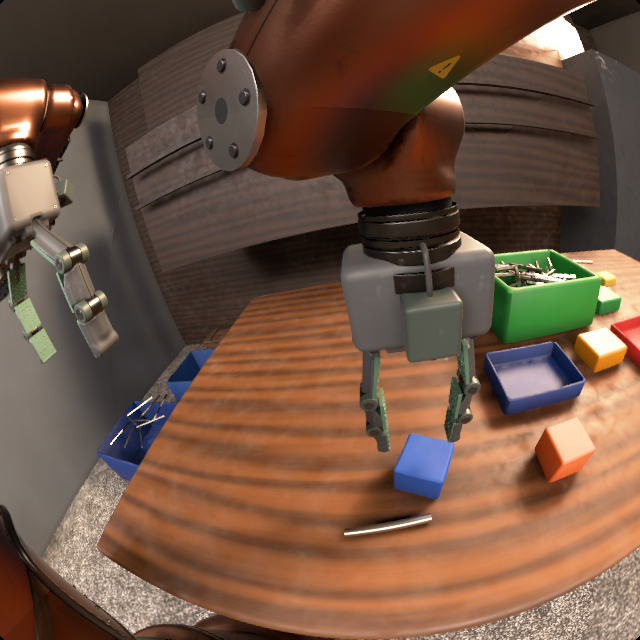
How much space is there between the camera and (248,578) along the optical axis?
0.205m

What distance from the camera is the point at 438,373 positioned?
0.450 meters

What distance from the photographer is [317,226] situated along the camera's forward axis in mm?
1002

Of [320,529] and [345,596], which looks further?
[320,529]

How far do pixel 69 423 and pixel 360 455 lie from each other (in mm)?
1837

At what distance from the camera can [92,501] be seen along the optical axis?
0.921 m

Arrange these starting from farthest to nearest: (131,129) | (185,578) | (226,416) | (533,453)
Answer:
(131,129)
(226,416)
(533,453)
(185,578)

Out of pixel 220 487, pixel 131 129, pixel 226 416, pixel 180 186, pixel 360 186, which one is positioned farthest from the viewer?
pixel 131 129

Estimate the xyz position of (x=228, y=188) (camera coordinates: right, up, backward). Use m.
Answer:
(-0.366, 0.526, -0.956)

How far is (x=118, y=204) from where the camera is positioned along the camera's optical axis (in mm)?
1673

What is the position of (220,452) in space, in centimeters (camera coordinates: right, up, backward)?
(-16.7, -22.2, -39.7)

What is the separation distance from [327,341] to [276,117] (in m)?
0.583

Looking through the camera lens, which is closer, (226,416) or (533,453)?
(533,453)

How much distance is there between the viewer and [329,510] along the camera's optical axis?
0.280 m

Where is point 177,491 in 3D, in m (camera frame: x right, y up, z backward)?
(-0.227, -0.273, -0.330)

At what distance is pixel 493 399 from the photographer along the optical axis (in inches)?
14.15

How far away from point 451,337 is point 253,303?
2.957 feet

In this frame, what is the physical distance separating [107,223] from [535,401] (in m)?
2.516

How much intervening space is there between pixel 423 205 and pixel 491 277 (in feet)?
0.194

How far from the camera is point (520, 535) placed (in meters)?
0.172

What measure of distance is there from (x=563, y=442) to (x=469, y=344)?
22.0 centimetres

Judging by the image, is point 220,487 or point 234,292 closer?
point 220,487

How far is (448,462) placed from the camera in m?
0.252
